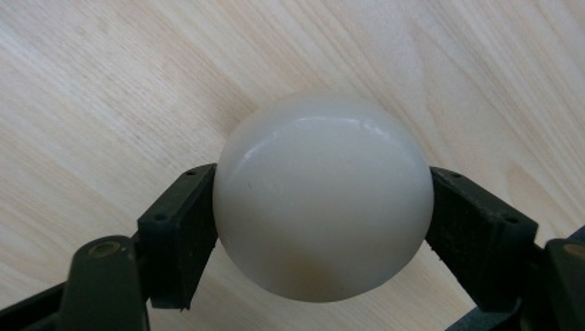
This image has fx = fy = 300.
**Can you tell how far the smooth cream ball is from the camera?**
7.2 centimeters

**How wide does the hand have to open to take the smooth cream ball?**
5.8 centimeters

